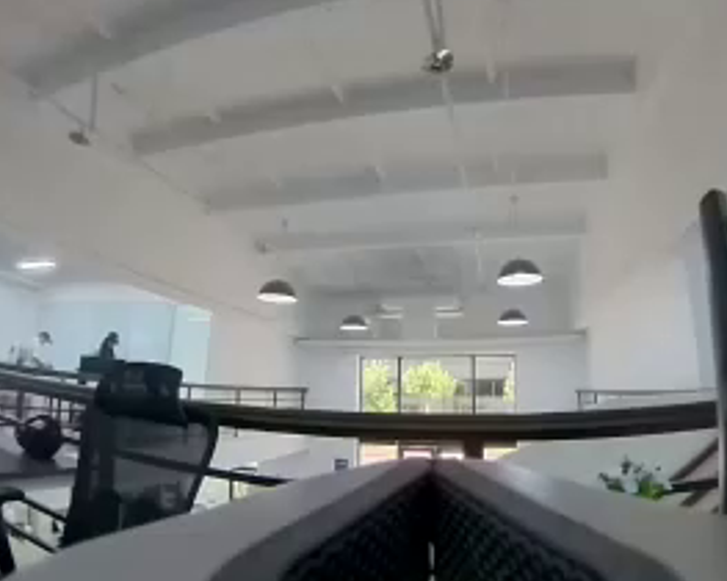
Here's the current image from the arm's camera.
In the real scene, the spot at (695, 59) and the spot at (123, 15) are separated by 4.37m, point to point.
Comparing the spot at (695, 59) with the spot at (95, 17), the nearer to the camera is the spot at (695, 59).
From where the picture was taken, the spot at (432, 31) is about 2.19m away.
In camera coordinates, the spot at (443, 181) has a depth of 5.16m.
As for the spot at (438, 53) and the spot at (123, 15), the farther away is the spot at (123, 15).
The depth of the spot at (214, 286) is 6.17m.
